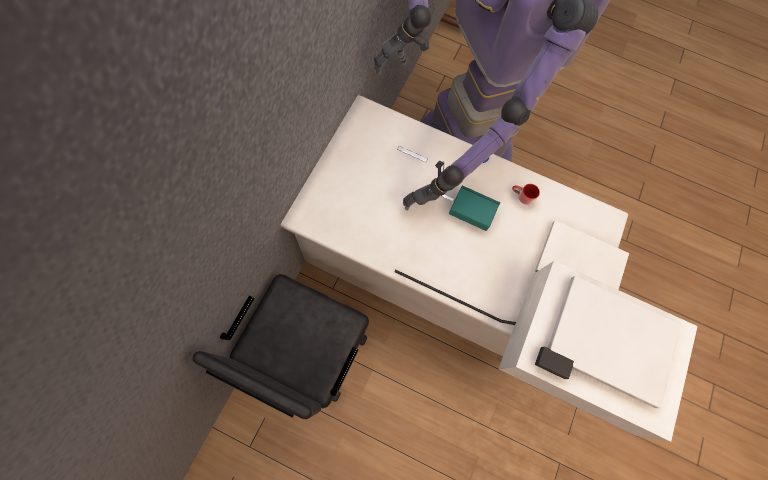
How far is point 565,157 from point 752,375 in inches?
59.53

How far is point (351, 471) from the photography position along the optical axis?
206.6 cm

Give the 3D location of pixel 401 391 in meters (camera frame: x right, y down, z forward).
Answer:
(0.087, 0.750, 2.193)

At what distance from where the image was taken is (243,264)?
1.48 m

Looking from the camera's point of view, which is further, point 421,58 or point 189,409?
point 421,58

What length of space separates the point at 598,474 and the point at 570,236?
1.26 meters

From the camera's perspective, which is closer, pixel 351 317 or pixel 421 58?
pixel 351 317

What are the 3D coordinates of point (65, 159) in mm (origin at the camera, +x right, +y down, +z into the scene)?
(-458, -116, 637)

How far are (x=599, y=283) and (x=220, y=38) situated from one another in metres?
1.31

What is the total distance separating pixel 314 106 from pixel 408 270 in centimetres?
65.9

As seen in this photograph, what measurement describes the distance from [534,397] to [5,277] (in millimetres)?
2179

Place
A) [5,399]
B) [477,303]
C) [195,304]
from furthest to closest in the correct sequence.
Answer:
1. [477,303]
2. [195,304]
3. [5,399]

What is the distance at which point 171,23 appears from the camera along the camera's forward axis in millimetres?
712

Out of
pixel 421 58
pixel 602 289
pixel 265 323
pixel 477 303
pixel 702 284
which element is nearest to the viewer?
pixel 602 289

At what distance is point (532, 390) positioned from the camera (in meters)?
2.23

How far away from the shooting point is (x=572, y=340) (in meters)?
1.37

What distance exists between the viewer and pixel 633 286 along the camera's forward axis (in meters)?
2.44

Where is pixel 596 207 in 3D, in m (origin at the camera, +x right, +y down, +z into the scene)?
(0.842, -0.129, 1.755)

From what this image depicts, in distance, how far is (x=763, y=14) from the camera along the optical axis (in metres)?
3.16

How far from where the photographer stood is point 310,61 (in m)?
1.27

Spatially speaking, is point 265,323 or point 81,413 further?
point 265,323

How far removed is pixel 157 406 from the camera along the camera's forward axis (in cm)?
132.9

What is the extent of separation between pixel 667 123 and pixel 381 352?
2.30m
